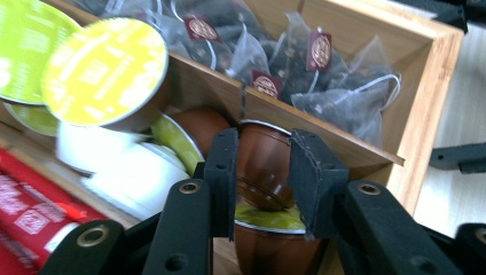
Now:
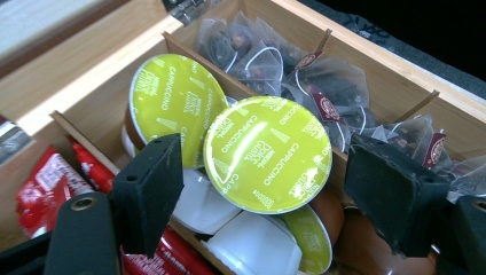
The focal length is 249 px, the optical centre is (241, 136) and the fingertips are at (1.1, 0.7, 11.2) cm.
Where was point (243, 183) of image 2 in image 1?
[76, 103]
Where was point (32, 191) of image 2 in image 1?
out of view
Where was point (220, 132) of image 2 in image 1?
[59, 61]
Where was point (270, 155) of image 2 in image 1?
[103, 71]
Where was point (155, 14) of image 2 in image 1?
out of view
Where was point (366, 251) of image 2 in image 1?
[250, 161]
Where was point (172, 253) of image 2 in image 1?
[31, 185]
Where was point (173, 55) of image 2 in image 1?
out of view
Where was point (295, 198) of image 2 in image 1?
[125, 106]
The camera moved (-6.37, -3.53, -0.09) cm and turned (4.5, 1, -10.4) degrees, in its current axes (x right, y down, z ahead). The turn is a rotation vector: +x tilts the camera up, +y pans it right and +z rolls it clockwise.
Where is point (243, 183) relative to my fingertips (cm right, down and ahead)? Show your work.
In image 1: (76, 103)
Lens distortion: small
With the camera's turn undone = (76, 103) rotated by (-4.5, -1, 10.4) degrees = (79, 93)
Shift in x = 79 − 243 = -164 px
Pixels from centre = 79 − 241 = -162 px
Depth = (focal length × move right − pixels from centre × move ahead) ÷ shift = (249 × (-6.37) − (-162) × (-0.09)) ÷ (-164) = (-1586.13 − 14.58) ÷ (-164) = -1600.71 ÷ (-164) = 9.8 cm
Right of the camera = (x − centre x) × depth ÷ focal length = (243 − 241) × 9.8 ÷ 249 = 0.1 cm
Down from the camera = (y − centre y) × depth ÷ focal length = (183 − 136) × 9.8 ÷ 249 = 1.8 cm
Offset = (right, down, depth) − fingertips = (0.1, 1.8, 9.8) − (1.1, 0.7, 11.2) = (-1.0, 1.1, -1.4) cm
Would the fingertips close on that exact spot? yes
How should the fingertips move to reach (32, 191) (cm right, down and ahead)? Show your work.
In image 1: out of view, so can't triangulate
Depth ≈ 10.9 cm
Right of the camera ≈ -9.3 cm
Down from the camera ≈ 2.4 cm
Offset = (right, down, depth) − fingertips = (-9.3, 2.4, 10.9) − (1.1, 0.7, 11.2) = (-10.4, 1.7, -0.3) cm
Would the fingertips close on that exact spot? no
